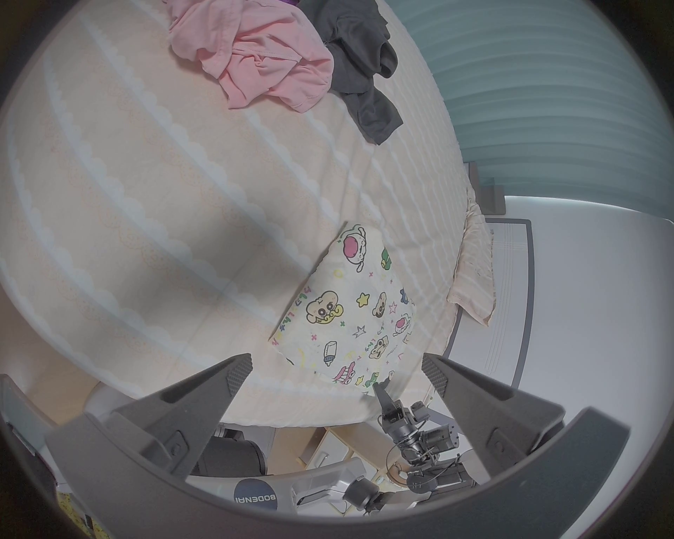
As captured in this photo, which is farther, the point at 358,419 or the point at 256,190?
the point at 358,419

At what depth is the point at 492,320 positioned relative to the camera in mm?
836

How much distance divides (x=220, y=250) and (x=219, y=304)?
0.177 ft

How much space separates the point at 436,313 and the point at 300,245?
64.0 cm

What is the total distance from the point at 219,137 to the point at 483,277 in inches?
45.38

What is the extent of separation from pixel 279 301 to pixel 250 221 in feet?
0.313

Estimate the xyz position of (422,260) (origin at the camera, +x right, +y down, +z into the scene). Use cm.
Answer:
(23.5, -2.4, 47.2)

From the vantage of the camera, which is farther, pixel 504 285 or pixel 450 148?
pixel 504 285

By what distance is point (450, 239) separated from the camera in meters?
0.675

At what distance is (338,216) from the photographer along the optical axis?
252 millimetres

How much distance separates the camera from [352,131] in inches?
9.93

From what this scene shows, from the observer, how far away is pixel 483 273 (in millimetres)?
836

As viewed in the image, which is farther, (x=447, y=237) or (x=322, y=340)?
(x=447, y=237)

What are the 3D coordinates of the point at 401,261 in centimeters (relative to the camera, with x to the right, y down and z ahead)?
(14.4, -1.7, 39.1)

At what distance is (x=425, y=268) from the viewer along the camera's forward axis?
0.495 metres

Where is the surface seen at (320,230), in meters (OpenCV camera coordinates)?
(-0.021, -0.051, 0.234)

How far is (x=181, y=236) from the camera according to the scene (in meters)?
0.131

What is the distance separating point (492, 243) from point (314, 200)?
4.605ft

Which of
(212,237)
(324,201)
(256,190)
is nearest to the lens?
(212,237)

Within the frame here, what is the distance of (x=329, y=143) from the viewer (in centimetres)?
22.7

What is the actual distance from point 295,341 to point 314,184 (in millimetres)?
191

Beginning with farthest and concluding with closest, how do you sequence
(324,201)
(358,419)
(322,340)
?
(358,419) → (324,201) → (322,340)

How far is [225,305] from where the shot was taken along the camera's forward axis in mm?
164
